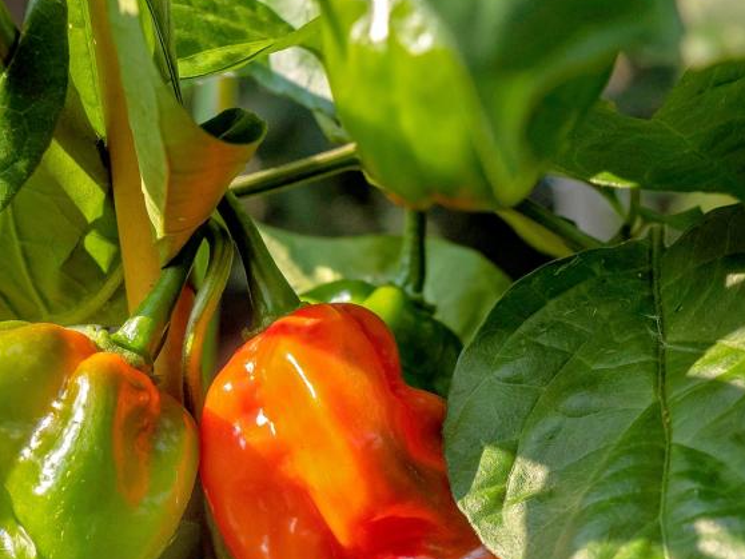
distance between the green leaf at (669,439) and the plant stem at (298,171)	9.3 cm
